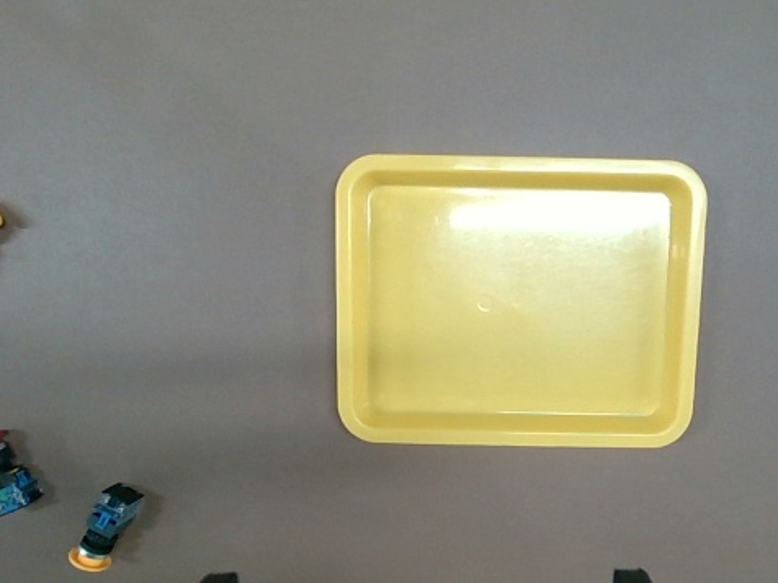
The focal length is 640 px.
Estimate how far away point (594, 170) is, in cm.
56.9
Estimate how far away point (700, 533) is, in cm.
63.3
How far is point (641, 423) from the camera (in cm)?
61.1
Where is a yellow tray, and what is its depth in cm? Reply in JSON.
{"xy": [518, 293], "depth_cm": 60.3}
